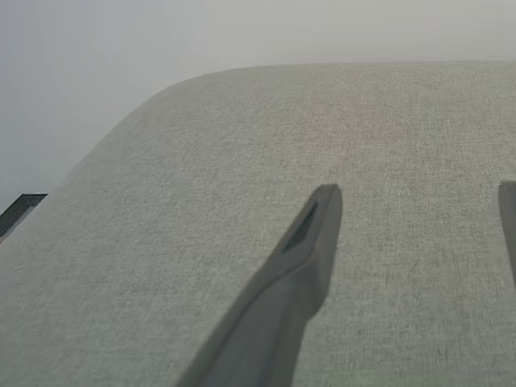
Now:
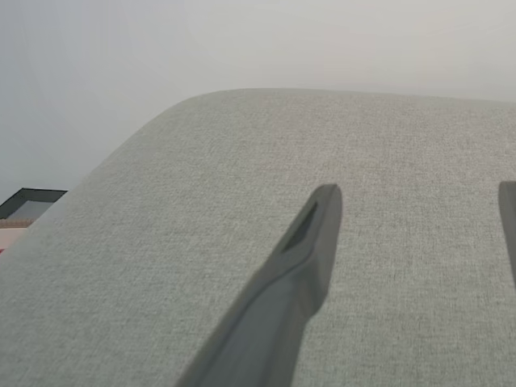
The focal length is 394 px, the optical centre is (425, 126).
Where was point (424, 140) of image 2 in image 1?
[460, 123]
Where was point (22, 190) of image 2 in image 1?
[22, 196]
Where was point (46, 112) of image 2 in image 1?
[29, 112]
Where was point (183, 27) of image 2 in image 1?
[159, 1]
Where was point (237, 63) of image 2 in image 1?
[226, 39]
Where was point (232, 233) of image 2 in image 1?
[208, 288]
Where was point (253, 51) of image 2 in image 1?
[243, 23]
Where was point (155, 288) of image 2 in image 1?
out of view
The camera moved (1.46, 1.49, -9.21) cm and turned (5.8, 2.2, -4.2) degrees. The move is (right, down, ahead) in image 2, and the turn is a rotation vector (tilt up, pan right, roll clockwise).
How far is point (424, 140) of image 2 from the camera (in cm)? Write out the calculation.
In image 1: (460, 123)
Lens distortion: small
Corrected for the turn = (460, 123) rotated by (-5.8, -2.2, 4.2) degrees = (444, 165)
Parallax in y = 165 - 140 = 25 px
Pixels from centre = 165 - 126 = 39 px
Depth = (focal length × move down - pixels from centre × move ahead) / parallax = (394 × 1.49 - 39 × (-9.21)) / 25 = (587.06 - (-359.19)) / 25 = 946.25 / 25 = 37.9 cm
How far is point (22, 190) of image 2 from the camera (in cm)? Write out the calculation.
In image 1: (22, 196)
Lens distortion: too large to triangulate
Depth ≈ 77.8 cm
